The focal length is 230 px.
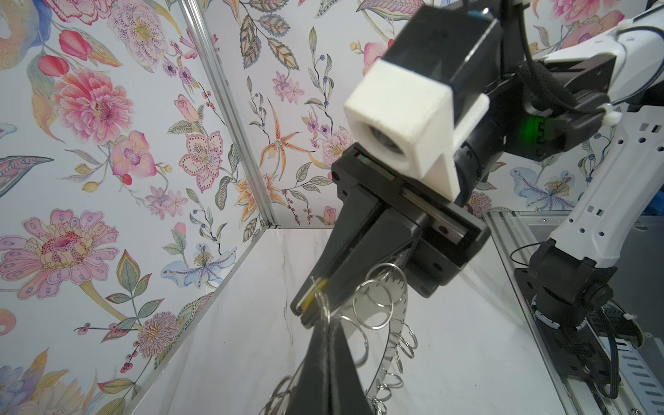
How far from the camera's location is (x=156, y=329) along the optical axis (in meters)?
0.548

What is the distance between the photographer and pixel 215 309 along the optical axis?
1.994 feet

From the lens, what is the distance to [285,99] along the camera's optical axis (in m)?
0.693

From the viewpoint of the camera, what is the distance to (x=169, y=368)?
501 millimetres

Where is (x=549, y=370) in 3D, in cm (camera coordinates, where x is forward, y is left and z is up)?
(36.3, -34.5, -24.6)

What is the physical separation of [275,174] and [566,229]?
74.9 cm

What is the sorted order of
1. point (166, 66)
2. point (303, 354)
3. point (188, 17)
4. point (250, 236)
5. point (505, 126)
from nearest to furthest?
point (505, 126) < point (303, 354) < point (166, 66) < point (188, 17) < point (250, 236)

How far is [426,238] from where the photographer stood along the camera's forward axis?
0.144 meters

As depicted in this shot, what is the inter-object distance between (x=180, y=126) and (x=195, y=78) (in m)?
0.145

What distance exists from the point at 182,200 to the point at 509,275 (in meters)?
0.808

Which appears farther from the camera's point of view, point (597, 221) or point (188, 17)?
point (188, 17)

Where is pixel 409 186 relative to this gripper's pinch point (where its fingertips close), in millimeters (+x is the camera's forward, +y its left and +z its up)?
(51, -51, 60)

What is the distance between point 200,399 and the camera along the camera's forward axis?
43.7 centimetres

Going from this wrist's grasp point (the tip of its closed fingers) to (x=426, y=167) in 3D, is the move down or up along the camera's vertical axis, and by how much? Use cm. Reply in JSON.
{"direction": "up", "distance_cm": 6.3}

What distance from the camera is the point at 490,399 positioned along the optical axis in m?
0.350

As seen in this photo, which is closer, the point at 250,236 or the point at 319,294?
the point at 319,294

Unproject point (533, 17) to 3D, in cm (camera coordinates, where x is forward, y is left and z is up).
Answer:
(46.6, -41.2, 34.5)

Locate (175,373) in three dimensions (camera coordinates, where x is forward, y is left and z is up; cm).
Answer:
(48.9, 32.0, -33.7)

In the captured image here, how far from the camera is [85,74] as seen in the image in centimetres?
44.0

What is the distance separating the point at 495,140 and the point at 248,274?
67.2cm

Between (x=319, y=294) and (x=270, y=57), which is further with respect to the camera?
(x=270, y=57)

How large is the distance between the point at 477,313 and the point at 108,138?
809 mm

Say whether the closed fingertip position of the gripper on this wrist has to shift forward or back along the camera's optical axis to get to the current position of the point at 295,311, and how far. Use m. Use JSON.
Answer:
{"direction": "forward", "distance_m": 0.038}

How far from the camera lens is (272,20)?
600 millimetres

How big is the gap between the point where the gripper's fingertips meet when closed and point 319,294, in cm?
3.5

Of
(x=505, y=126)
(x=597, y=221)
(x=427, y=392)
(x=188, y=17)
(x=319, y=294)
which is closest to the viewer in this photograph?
(x=319, y=294)

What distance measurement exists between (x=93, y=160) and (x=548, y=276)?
0.829 meters
